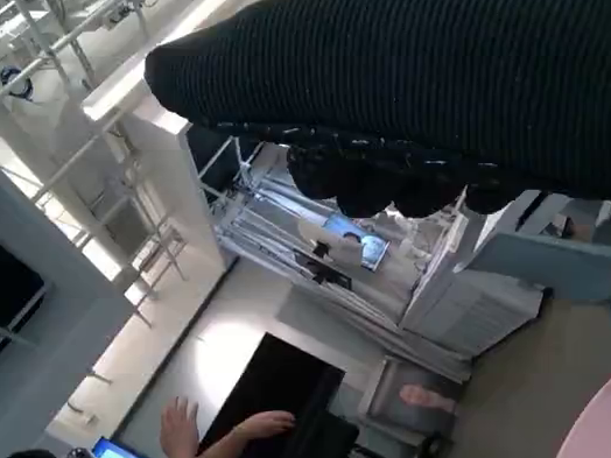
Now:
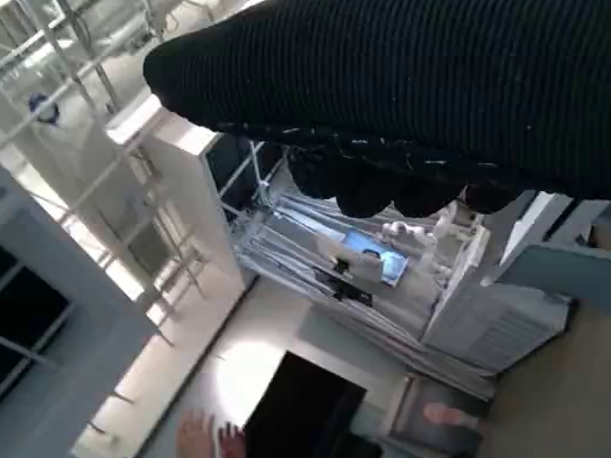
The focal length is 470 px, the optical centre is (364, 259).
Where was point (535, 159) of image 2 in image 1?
on the gripper
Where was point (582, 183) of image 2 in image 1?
on the gripper
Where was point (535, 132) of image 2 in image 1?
on the gripper
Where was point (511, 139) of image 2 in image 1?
on the gripper
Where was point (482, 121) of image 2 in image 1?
on the gripper
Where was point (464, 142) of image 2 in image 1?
on the gripper
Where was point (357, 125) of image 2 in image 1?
on the gripper
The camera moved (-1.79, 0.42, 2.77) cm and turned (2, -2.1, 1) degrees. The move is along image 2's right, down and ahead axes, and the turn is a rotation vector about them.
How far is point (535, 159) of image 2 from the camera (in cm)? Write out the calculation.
Same point in image 1: it moves with the camera, so can't triangulate
Depth ≈ 6.8 cm
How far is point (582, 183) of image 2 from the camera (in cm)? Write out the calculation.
Same point in image 1: it moves with the camera, so can't triangulate
Depth ≈ 6.6 cm
